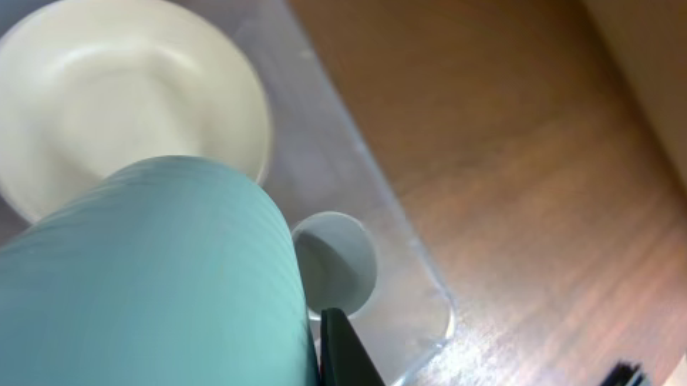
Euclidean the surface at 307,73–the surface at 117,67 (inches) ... 6
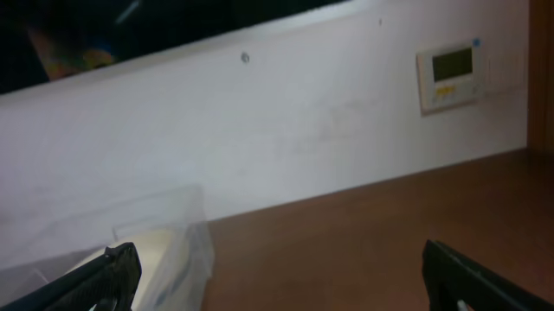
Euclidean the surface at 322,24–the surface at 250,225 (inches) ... 17
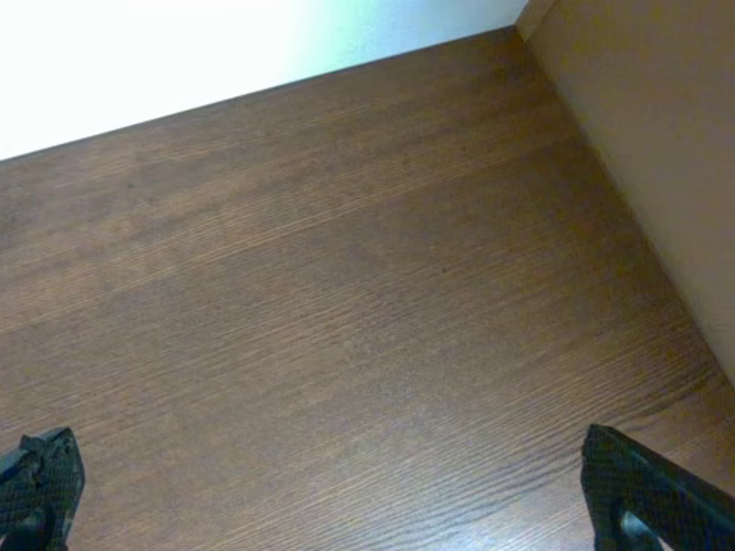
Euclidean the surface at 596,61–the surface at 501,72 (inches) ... 4
